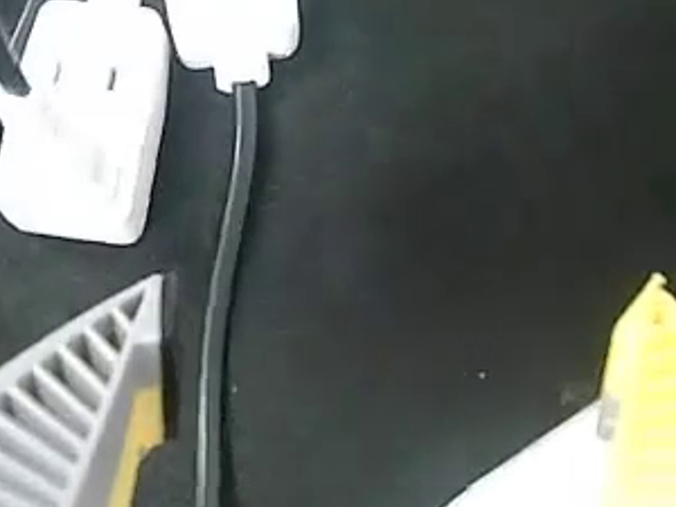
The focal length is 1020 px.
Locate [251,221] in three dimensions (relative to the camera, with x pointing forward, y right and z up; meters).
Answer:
(0.221, -0.019, 0.007)

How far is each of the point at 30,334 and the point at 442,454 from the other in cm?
8.8

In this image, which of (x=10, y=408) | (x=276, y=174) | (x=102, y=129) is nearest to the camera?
(x=10, y=408)

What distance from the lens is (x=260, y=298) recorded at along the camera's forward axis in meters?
0.218

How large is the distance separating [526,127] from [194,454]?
0.325ft

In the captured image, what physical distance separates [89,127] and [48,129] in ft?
0.074

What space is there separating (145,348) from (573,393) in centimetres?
12.7

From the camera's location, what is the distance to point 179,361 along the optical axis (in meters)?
0.213

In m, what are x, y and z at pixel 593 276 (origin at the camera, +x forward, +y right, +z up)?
(0.222, 0.053, -0.004)

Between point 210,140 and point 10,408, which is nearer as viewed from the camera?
point 10,408

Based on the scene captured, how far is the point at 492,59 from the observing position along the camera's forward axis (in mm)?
231

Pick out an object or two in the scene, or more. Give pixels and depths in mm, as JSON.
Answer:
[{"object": "clustered sockets", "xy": [82, 104], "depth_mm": 205}]

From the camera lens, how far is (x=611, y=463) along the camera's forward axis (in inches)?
4.00

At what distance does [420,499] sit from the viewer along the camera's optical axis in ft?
0.692

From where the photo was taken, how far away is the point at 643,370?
0.375ft

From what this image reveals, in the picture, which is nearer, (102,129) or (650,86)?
(102,129)

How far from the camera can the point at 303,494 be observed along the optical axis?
210 mm

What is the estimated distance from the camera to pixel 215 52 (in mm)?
220
